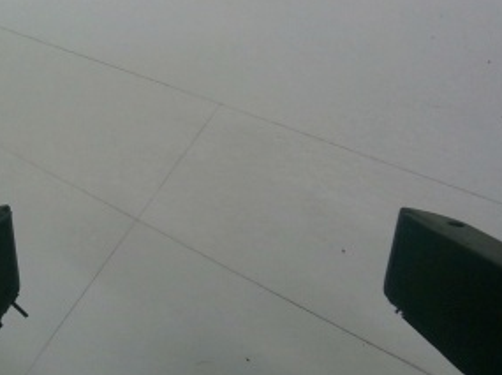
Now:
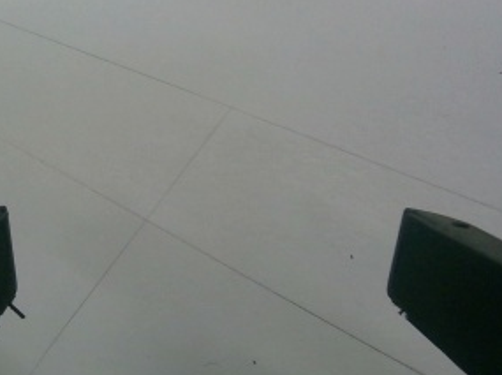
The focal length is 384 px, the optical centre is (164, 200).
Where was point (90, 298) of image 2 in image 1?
[83, 299]
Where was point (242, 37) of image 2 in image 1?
[230, 33]
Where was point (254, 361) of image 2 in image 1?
[248, 358]
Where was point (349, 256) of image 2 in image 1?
[341, 250]
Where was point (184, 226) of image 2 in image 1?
[175, 224]
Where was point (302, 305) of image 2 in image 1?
[294, 300]
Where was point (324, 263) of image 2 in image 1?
[316, 257]
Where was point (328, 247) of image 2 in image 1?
[320, 241]
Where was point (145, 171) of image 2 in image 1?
[135, 170]
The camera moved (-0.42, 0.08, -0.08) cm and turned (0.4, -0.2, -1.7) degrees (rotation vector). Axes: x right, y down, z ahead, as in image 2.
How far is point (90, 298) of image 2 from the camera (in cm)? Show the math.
In image 1: (83, 299)
Lens distortion: small
With the camera's turn undone = (83, 299) rotated by (-0.4, 0.2, 1.7) degrees = (81, 299)
Disparity in x = 81 - 90 = -9 px, too small to triangulate
Estimated depth: about 19.2 cm
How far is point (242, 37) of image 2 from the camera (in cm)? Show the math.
In image 1: (230, 33)
Lens distortion: small
With the camera's turn undone = (230, 33) rotated by (-0.4, 0.2, 1.7) degrees = (236, 38)
Disparity in x = 236 - 242 = -6 px, too small to triangulate
Estimated depth: about 27.6 cm
